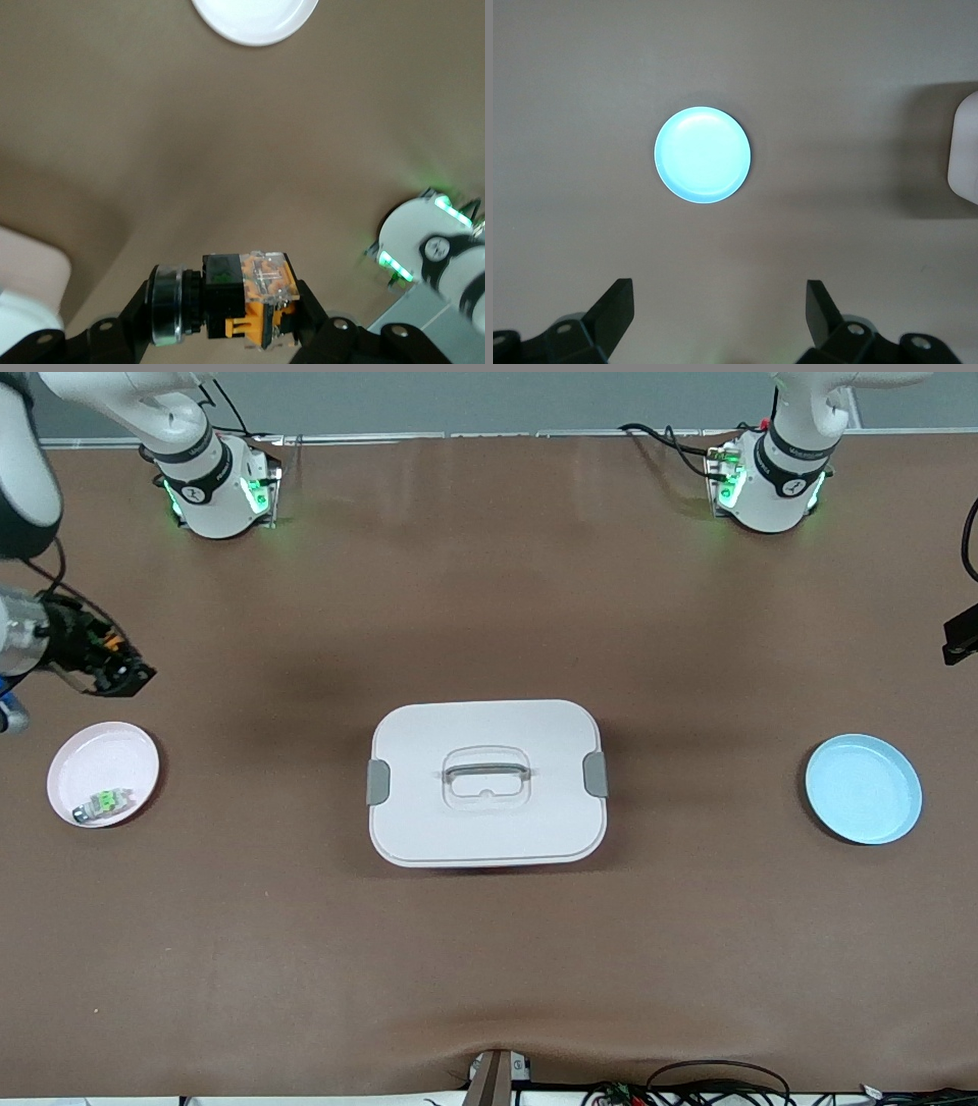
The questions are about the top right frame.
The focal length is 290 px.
the glossy blue plate seen at x=703, y=155 separation from fingertips	43.0 centimetres
